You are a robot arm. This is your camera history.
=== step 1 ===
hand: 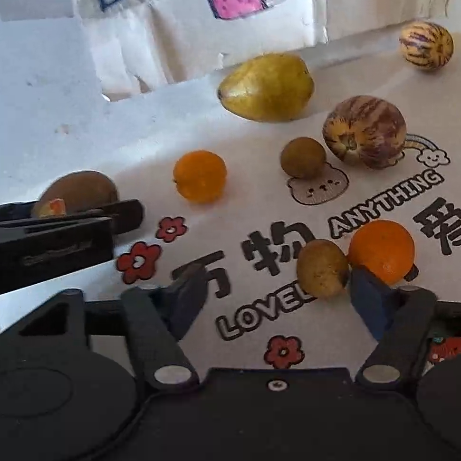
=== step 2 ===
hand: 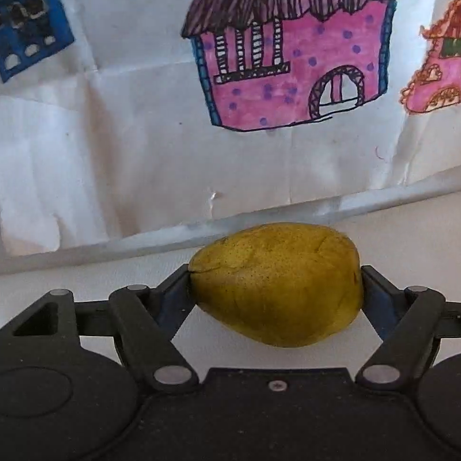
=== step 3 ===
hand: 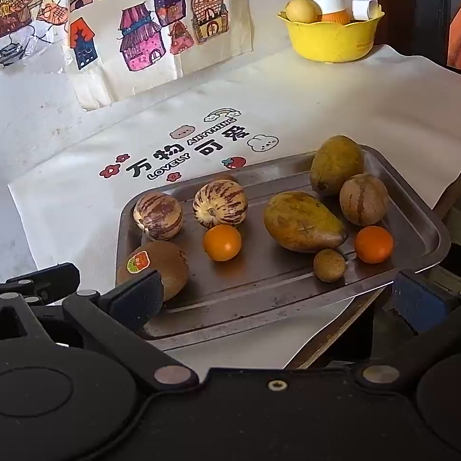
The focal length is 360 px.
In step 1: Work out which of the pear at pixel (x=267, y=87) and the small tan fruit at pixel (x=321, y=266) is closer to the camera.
the small tan fruit

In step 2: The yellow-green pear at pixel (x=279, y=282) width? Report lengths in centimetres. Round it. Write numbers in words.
six centimetres

